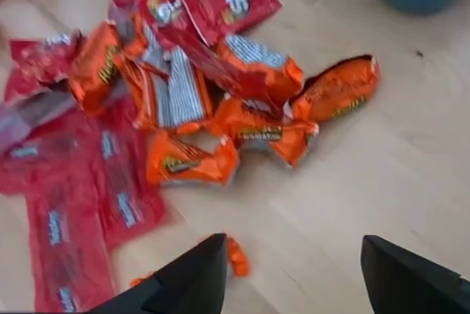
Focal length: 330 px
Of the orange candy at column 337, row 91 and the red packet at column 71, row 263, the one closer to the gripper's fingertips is the orange candy.
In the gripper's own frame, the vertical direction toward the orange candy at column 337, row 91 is up.
